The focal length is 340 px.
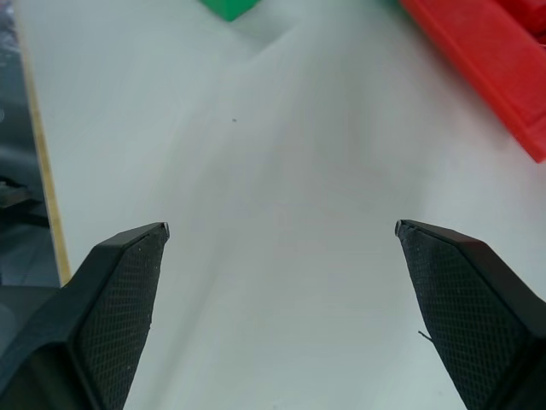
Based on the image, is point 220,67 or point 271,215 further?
point 220,67

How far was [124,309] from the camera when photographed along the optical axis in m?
0.070

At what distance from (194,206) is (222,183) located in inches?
0.78

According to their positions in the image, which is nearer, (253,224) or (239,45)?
(253,224)

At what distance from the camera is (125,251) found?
2.88 inches

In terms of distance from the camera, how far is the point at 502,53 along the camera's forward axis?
16.1 centimetres

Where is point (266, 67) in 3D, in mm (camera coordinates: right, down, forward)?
(-1, -88, 215)

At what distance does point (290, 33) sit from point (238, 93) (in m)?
0.058

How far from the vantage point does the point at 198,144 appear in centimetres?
19.8

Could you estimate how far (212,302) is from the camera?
0.158m

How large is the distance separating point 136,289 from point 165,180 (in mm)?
122

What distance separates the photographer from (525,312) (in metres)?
0.058

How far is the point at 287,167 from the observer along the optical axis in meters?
0.186

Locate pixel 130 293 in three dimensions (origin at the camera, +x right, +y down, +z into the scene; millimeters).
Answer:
(-30, 19, 73)

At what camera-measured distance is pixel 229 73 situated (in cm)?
21.7

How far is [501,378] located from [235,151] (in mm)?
159

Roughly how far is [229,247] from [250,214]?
0.066ft

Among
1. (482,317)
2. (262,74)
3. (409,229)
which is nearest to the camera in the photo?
(482,317)

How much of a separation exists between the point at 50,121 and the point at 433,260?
0.756 feet

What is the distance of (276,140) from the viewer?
0.635 feet

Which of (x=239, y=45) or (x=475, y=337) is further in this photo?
(x=239, y=45)

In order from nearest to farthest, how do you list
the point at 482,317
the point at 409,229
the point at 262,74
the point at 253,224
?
the point at 482,317 < the point at 409,229 < the point at 253,224 < the point at 262,74

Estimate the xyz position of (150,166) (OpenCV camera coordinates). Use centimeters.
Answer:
(-6.8, -2.2, 19.6)
